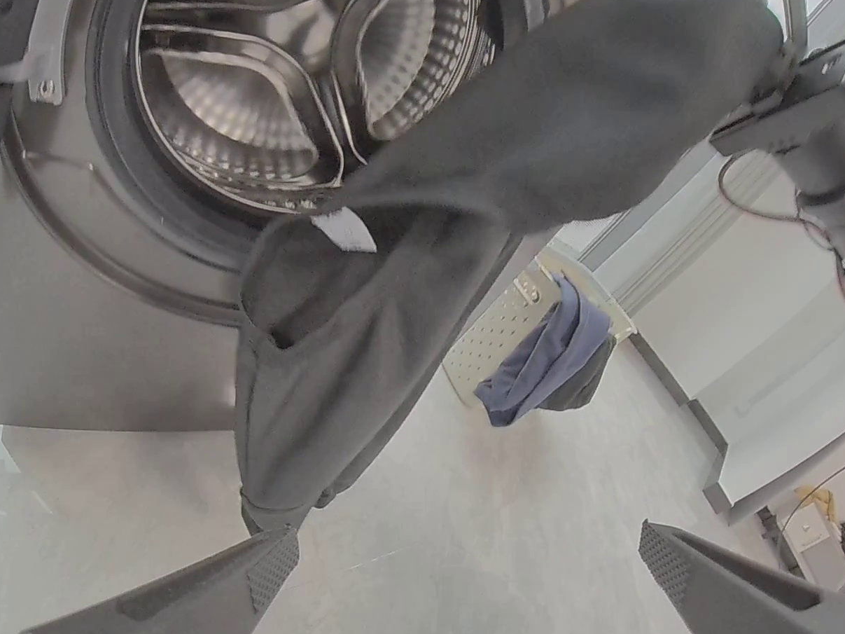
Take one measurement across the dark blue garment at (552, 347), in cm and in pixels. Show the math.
True size: about 30.1 cm
Edges: (497, 426), (587, 298)
Apparent size = sqrt((587 - 497)^2 + (426 - 298)^2) = 156 px
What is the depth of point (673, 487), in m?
1.29
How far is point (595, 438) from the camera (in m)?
1.13
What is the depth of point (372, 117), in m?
0.49
